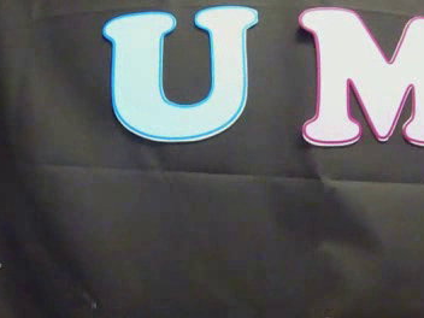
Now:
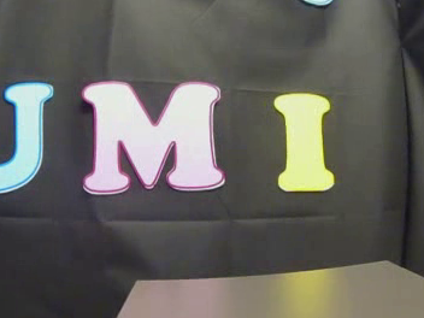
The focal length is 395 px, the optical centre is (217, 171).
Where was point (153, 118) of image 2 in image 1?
[387, 54]
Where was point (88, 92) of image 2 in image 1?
[306, 18]
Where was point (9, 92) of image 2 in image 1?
[200, 17]
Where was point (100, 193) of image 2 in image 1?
[324, 144]
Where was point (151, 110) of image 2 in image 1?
[383, 44]
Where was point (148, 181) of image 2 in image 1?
[383, 131]
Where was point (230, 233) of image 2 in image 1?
out of view
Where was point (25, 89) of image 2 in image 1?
[222, 14]
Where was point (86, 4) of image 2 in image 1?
out of view
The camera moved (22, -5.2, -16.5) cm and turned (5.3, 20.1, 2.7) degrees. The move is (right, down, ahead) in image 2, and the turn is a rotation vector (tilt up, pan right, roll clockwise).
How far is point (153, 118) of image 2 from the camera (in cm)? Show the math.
In image 1: (387, 54)
Lens distortion: too large to triangulate
Depth ≈ 97.4 cm
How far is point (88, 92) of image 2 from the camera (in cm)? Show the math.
In image 1: (306, 18)
Lens distortion: too large to triangulate
Depth ≈ 94.1 cm
